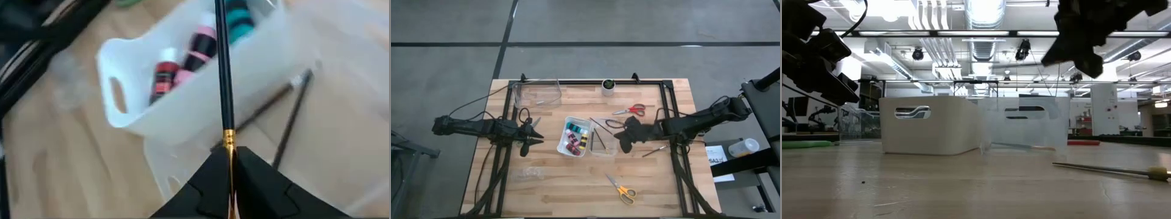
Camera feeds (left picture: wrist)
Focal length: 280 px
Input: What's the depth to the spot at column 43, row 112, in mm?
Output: Roughly 525mm from the viewpoint.
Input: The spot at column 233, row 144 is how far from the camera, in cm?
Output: Depth: 10.8cm.
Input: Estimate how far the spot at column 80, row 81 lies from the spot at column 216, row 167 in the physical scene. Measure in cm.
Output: Somewhere around 45.8cm.
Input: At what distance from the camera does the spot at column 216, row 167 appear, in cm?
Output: The camera is 8.5cm from the spot at column 216, row 167.
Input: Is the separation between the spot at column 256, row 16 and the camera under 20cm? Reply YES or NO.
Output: NO.
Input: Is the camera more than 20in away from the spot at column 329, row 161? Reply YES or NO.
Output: NO.
